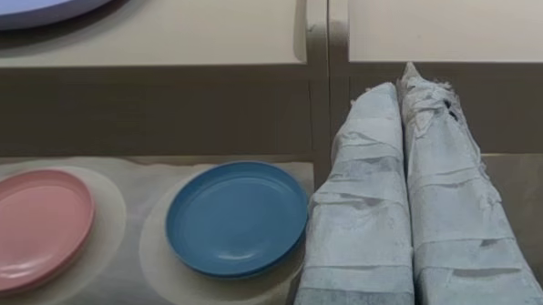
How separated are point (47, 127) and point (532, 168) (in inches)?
19.17

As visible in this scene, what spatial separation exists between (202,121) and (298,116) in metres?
0.073

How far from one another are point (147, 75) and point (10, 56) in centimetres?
10.0

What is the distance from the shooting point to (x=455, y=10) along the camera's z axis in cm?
44.9

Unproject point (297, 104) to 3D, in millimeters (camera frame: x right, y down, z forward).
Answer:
(20, -36, 436)

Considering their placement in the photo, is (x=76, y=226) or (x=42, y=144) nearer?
(x=42, y=144)

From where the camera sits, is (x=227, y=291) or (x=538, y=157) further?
(x=227, y=291)

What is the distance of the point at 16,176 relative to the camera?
2.970 feet

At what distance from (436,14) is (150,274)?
1.754ft

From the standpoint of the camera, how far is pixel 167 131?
1.538 feet

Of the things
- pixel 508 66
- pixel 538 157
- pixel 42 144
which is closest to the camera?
pixel 508 66

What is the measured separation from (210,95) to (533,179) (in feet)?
1.330

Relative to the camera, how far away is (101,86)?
439mm

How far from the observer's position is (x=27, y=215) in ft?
2.926

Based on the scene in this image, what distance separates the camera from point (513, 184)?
2.115ft

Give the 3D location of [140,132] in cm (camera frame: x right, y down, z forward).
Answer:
(-9.8, -1.6, 47.1)

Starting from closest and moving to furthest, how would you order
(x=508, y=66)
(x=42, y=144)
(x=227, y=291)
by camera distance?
(x=508, y=66) < (x=42, y=144) < (x=227, y=291)

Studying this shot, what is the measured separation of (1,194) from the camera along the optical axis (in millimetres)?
913

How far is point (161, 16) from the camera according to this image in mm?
469

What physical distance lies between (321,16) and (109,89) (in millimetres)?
161

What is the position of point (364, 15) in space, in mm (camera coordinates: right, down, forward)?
(73, -107, 452)

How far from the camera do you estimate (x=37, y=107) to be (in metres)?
0.459

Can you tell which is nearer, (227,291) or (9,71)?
(9,71)
